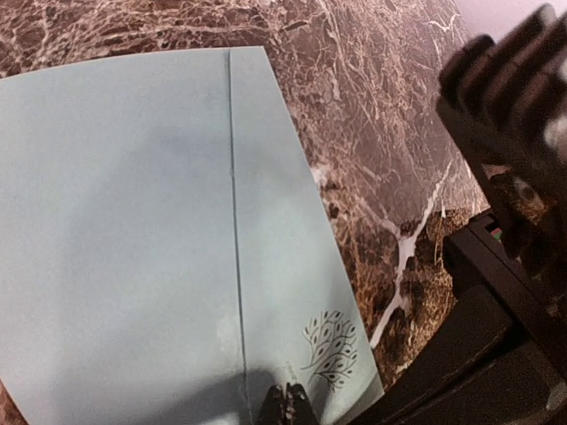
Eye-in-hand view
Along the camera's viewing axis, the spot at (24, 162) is 6.2 centimetres out.
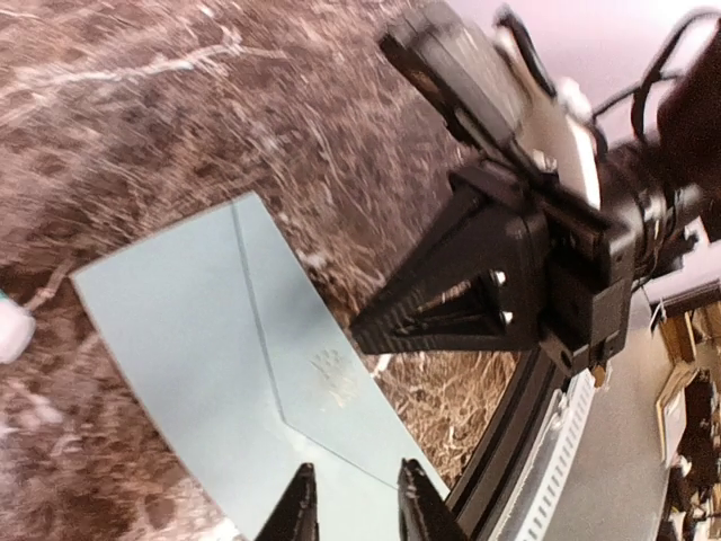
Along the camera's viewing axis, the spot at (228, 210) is 19.9 centimetres out.
